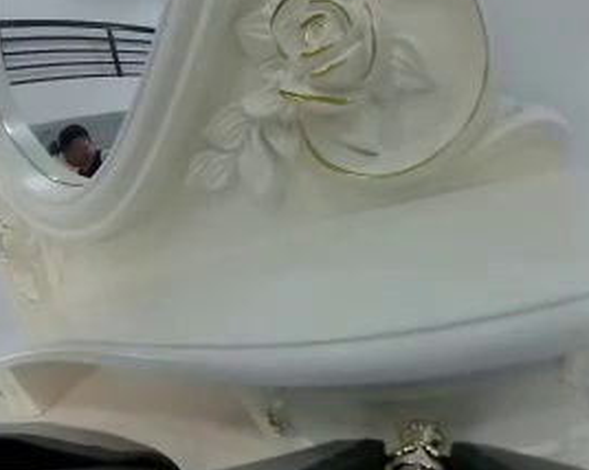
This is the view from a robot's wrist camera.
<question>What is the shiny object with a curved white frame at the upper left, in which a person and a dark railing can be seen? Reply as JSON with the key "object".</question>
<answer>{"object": "mirror"}</answer>
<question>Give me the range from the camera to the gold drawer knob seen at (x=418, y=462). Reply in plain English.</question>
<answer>The gold drawer knob seen at (x=418, y=462) appears at a camera distance of 85 mm.</answer>
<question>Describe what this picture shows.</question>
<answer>A close view of ornate cream-white furniture with a carved rose, gold trim, a smooth ledge and part of a mirror reflecting a person and a railing.</answer>
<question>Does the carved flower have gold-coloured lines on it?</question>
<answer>Yes, the carved flower has gold-coloured lines on its petals.</answer>
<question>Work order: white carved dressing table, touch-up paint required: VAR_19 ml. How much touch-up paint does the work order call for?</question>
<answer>The work order calls for VAR_19 ml of touch-up paint.</answer>
